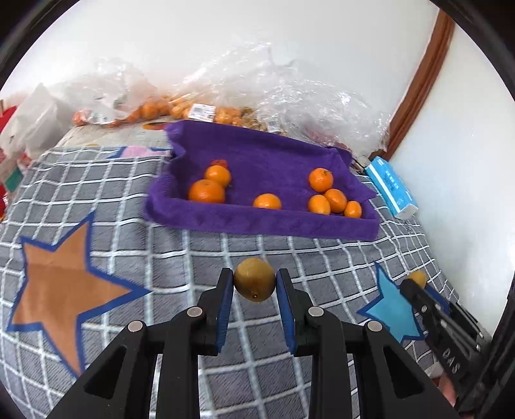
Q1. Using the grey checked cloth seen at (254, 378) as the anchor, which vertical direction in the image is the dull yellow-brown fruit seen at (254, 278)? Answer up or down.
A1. Up

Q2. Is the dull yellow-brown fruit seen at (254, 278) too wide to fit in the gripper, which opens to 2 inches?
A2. Nope

